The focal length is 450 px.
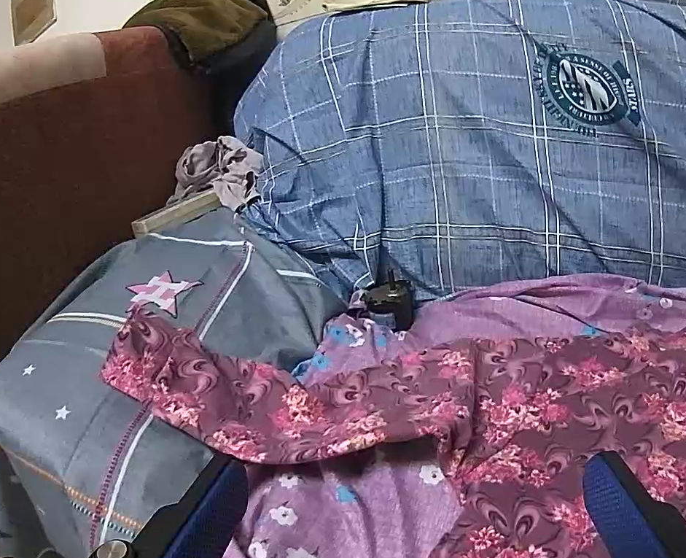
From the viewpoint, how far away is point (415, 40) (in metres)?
0.61

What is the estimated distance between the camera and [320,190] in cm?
67.9

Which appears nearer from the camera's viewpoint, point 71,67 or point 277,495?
point 277,495

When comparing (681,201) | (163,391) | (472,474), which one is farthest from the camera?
(681,201)

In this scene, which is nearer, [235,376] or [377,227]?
[235,376]

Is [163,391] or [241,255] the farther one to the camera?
[241,255]

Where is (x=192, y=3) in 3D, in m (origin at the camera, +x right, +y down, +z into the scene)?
(-0.325, -0.561, 0.761)

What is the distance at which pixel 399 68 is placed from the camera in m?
0.62

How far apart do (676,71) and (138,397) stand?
763 mm

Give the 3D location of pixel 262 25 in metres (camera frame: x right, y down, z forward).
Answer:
(-0.191, -0.544, 0.854)

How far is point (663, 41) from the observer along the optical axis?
1.513ft

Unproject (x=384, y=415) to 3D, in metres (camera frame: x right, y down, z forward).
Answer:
(0.035, 0.119, 0.385)

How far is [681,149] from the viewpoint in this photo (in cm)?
46.7

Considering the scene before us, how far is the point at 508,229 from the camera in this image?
566 millimetres

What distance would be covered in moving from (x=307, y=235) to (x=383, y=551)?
47.5cm

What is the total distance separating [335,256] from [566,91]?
0.41 meters

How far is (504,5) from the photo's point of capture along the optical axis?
57.0 cm

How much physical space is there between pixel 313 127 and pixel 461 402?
19.03 inches

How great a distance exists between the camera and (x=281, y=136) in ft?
2.29

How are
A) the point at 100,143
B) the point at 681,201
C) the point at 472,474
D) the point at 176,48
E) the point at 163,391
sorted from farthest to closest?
1. the point at 176,48
2. the point at 100,143
3. the point at 681,201
4. the point at 163,391
5. the point at 472,474

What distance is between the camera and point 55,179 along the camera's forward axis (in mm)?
563

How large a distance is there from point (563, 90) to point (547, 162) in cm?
11.0

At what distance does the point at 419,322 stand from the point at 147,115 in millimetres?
585
